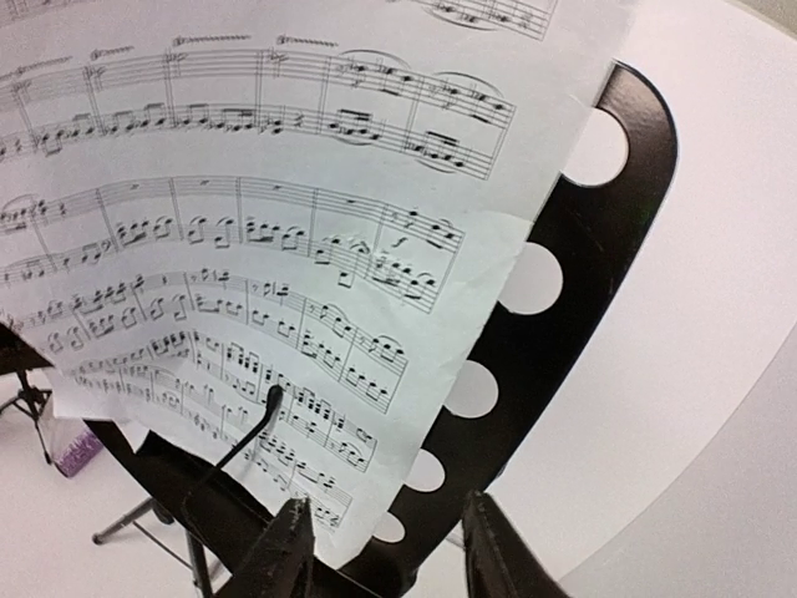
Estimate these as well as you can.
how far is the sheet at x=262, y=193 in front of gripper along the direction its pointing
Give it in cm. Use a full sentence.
The gripper's remaining advance to be level with the sheet at x=262, y=193 is 8.5 centimeters.
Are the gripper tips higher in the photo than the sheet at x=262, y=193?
No.
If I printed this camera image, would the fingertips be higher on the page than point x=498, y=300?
No.
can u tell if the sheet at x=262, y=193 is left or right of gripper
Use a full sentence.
The lateral correction needed for the sheet at x=262, y=193 is to the left.
